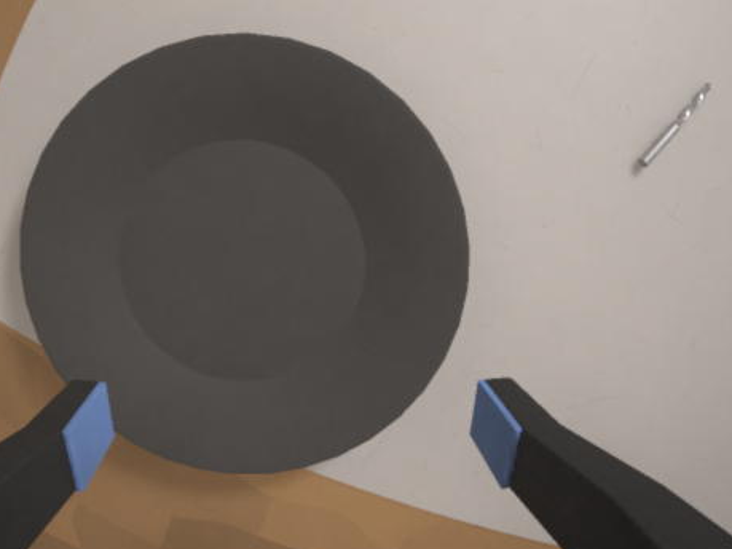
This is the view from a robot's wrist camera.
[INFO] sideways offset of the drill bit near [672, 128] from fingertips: right by 18.7 centimeters
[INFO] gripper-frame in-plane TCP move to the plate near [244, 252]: left by 1.9 centimeters, up by 2.2 centimeters
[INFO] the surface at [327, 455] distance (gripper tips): 10.3 centimeters
